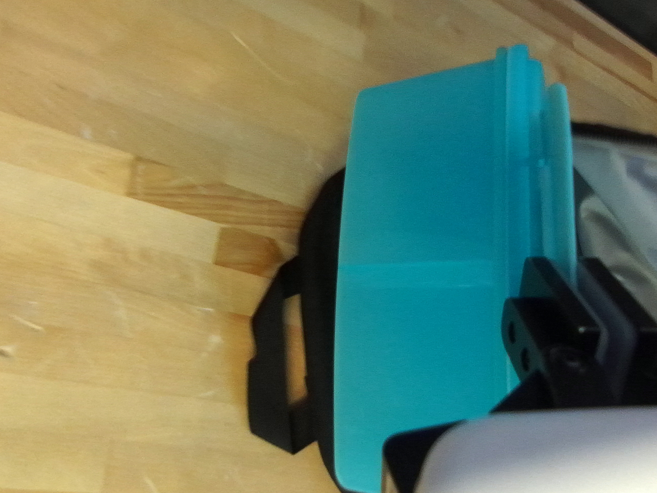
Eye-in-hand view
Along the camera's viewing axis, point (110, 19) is 13.9 inches out.
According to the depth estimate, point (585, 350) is 4.6 inches from the camera.
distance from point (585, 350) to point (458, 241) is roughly 2.5 inches
